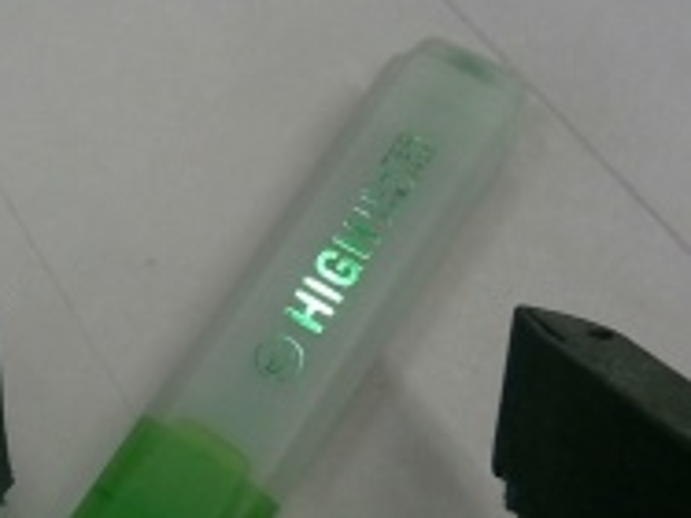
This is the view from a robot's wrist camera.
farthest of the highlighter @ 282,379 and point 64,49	point 64,49
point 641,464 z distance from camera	3.1 inches
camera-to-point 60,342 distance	5.0 inches
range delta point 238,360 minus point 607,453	1.3 inches
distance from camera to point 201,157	5.6 inches
